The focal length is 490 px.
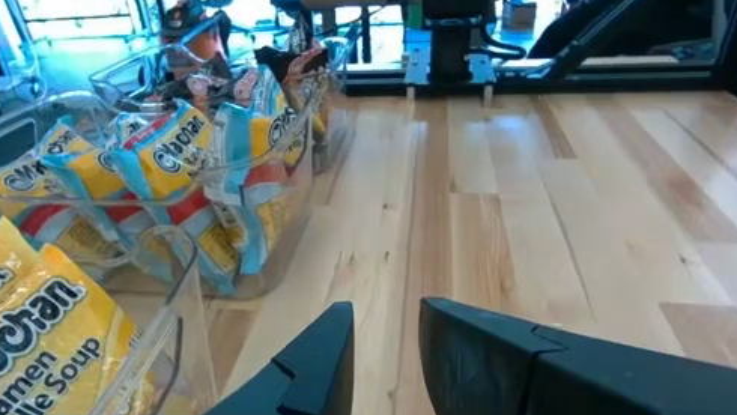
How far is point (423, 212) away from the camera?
1.446 ft

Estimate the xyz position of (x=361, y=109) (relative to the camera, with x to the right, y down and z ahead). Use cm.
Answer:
(-1.1, -13.8, 70.0)

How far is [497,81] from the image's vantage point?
0.728 m

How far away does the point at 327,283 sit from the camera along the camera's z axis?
1.170 ft

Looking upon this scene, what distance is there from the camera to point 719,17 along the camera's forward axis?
699 mm

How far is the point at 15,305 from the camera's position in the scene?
0.180 metres

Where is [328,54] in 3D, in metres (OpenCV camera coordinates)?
(-0.043, -0.160, 0.522)

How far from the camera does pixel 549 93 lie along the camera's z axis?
0.722m

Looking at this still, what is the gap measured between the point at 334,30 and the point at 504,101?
5.372ft

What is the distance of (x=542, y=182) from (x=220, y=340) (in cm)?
33.4

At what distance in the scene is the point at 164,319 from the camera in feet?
0.576

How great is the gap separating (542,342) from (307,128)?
0.340 metres

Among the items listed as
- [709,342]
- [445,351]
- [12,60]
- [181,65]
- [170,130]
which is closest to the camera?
[445,351]

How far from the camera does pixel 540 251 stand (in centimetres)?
38.0

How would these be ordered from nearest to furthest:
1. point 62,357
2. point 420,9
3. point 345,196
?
1. point 62,357
2. point 345,196
3. point 420,9

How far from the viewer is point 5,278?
0.698 feet

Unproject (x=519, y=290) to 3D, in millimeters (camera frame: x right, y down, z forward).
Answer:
(104, 58, 341)

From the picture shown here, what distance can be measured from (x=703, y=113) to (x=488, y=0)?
0.303m

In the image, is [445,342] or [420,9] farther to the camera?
[420,9]

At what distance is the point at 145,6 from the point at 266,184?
16.035 feet

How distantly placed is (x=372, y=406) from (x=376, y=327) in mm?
63

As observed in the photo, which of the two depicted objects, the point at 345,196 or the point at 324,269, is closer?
the point at 324,269

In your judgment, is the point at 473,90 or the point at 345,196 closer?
the point at 345,196
